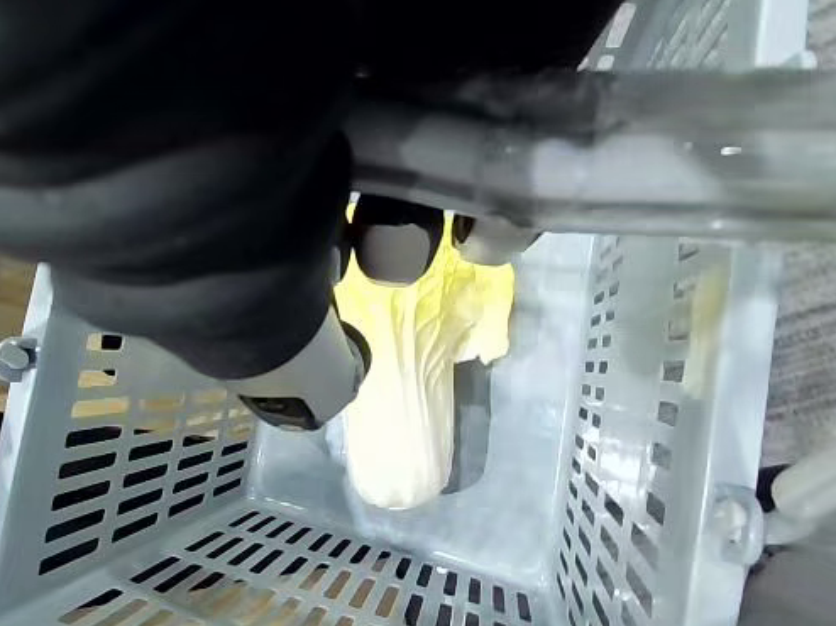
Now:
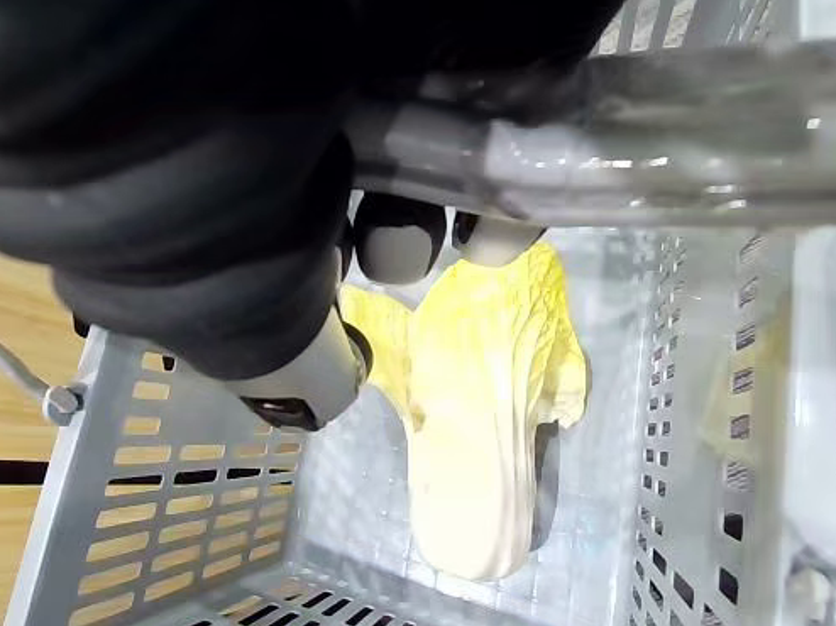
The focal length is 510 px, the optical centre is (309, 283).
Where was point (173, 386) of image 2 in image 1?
hidden
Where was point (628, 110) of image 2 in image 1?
moved
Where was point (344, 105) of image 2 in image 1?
on the gripper
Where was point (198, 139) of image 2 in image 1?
on the gripper
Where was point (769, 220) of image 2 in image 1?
on the gripper
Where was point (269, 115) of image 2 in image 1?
on the gripper
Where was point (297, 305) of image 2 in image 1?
on the gripper
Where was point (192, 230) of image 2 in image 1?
on the gripper
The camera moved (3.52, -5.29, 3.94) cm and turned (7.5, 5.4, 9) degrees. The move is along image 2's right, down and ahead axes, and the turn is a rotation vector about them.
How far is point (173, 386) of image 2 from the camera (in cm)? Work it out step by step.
In image 1: hidden, so can't triangulate
Estimated depth: about 25.4 cm
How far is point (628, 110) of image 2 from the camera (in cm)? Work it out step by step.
In image 1: it moved, so can't triangulate
Estimated depth: about 5.7 cm
